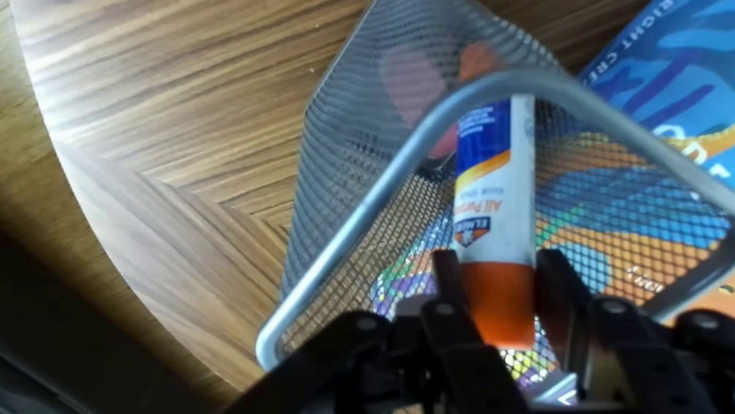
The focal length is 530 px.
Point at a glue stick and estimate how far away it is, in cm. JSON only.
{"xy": [488, 204], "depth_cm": 16.7}
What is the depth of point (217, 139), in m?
0.224
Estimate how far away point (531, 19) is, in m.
0.197
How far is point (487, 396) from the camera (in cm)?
8.9
